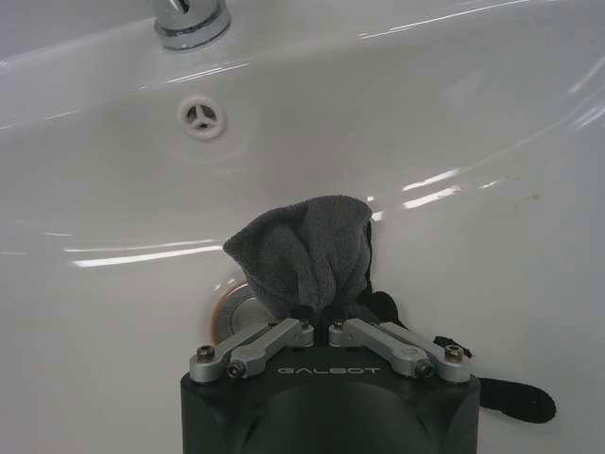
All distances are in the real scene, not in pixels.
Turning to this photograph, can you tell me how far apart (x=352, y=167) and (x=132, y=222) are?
15.9 centimetres

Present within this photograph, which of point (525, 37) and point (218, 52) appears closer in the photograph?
point (525, 37)

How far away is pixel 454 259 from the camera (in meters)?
0.211

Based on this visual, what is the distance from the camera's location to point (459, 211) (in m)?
0.212

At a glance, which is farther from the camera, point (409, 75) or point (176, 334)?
point (176, 334)

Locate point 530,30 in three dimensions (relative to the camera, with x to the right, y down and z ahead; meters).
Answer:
(0.121, -0.103, 0.186)

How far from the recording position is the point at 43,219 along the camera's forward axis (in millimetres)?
253

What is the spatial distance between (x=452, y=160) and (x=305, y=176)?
9.0cm

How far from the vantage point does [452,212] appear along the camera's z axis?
21.4 cm

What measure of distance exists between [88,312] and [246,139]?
0.568ft

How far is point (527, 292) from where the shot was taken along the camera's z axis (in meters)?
0.189

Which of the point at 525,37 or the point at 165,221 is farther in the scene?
the point at 165,221

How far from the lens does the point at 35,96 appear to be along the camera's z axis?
241 millimetres

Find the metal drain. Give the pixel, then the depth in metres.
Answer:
(229, 308), 0.255 metres

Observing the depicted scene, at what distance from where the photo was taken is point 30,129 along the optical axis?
0.741 feet

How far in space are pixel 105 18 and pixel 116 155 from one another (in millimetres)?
108

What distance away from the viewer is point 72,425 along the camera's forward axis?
238 mm

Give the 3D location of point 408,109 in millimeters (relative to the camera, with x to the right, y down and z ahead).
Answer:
(65, -69, 210)

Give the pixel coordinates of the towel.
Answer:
[302, 250]
